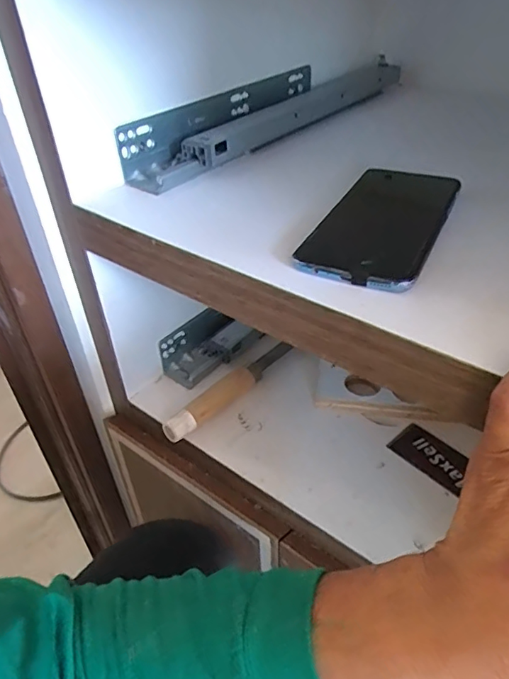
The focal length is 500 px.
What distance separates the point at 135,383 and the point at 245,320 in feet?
0.806

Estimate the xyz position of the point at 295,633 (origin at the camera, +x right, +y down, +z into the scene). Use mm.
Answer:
(21, 147, 250)

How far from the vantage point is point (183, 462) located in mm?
494

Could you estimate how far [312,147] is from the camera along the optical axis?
50.2 centimetres

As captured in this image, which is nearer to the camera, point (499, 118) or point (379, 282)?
point (379, 282)

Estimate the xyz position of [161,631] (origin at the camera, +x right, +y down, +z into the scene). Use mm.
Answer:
(-53, 167, 285)

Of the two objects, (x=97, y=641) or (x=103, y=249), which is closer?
(x=97, y=641)

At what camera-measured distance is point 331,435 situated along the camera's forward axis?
473mm

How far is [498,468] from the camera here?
0.730 ft

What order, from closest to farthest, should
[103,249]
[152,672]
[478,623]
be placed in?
[478,623] → [152,672] → [103,249]

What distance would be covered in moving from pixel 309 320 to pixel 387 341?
1.95 inches

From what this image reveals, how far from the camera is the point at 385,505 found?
1.365ft

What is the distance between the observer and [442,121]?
583 millimetres

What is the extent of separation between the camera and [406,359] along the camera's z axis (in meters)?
0.254

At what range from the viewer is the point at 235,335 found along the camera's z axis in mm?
555

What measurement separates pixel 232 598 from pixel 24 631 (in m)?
0.120

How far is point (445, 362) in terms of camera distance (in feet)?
0.795

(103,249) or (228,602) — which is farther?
(103,249)

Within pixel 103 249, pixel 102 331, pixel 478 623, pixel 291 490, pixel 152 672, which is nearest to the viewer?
pixel 478 623

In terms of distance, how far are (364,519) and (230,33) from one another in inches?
20.65

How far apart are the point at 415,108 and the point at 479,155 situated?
9.3 centimetres

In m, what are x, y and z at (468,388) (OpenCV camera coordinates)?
(0.104, 0.023, 0.241)

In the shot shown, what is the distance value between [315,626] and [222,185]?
35.4cm
